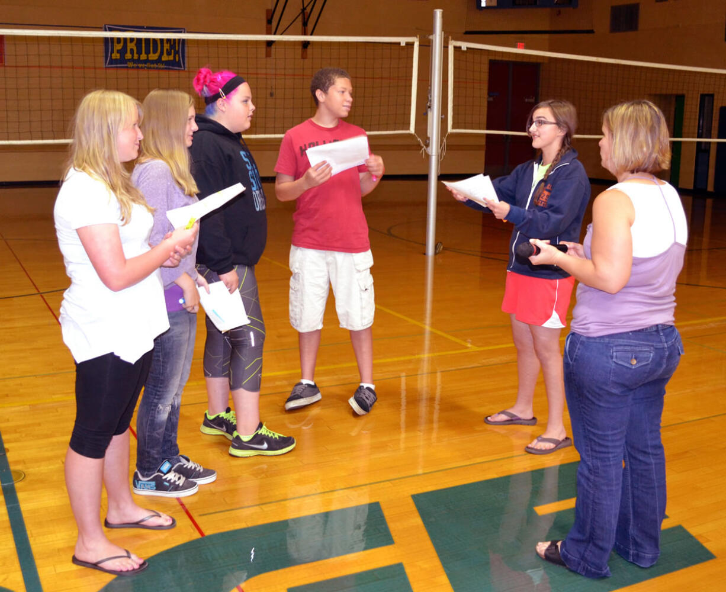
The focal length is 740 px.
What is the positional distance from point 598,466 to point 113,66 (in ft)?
44.7

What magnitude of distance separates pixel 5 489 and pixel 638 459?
243 cm

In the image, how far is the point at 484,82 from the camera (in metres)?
17.5

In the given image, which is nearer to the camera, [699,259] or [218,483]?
[218,483]

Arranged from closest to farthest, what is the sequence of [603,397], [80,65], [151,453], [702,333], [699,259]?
[603,397] < [151,453] < [702,333] < [699,259] < [80,65]

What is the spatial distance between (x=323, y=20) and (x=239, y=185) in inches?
557

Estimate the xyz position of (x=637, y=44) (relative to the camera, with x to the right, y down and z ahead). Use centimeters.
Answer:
(599, -550, 1617)

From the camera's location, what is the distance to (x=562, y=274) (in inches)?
132

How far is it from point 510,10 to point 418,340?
14.5 metres

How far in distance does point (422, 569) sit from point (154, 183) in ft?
5.28

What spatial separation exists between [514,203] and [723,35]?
13160mm

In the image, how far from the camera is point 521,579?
2.45 meters

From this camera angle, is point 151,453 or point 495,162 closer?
point 151,453

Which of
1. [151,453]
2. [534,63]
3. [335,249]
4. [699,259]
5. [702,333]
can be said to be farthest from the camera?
[534,63]

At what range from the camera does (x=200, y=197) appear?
299 cm

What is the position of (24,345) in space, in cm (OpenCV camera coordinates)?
(-224, 33, 490)

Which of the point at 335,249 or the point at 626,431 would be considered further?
the point at 335,249

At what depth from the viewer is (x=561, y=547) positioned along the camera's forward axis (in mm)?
2525

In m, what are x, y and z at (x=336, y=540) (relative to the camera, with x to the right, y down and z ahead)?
(-0.10, 0.88, 2.67)

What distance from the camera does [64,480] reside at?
3.10 metres

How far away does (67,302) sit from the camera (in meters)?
2.27

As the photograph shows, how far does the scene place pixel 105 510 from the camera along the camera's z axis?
2857mm

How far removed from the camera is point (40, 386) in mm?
4164
